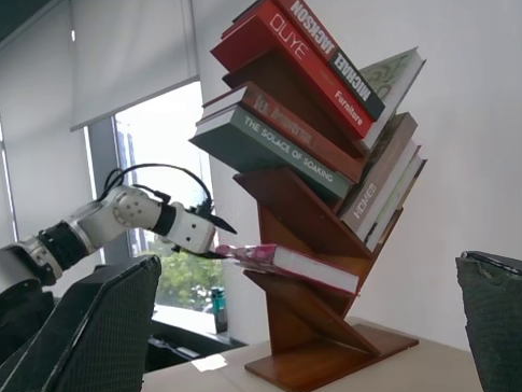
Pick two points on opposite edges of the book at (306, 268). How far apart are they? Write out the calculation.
Actual size ≈ 20.4 cm
Opposite edges: (219, 246), (358, 281)
Size in the image = √((358 − 219)² + (281 − 246)²) = 143 px
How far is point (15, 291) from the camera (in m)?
0.46
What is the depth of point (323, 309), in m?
0.67
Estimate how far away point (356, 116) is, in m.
0.59
